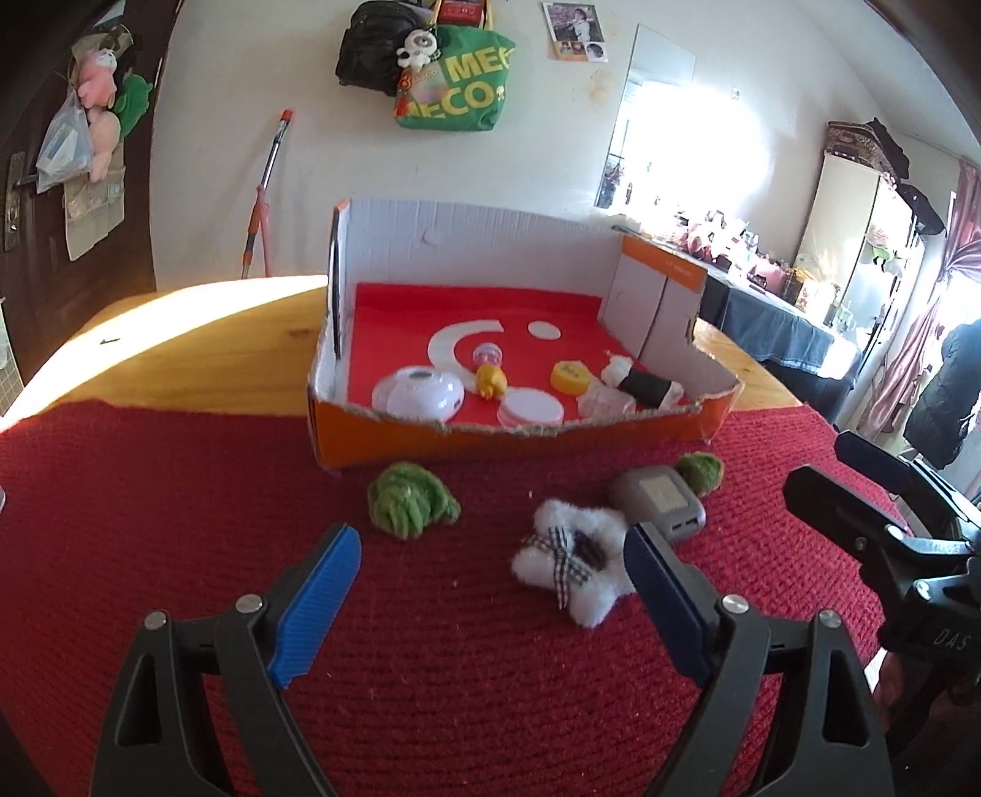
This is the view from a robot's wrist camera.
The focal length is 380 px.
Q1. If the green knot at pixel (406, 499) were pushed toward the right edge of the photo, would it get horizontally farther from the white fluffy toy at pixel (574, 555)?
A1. no

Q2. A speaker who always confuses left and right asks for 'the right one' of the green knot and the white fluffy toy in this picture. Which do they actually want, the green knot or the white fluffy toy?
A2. the green knot

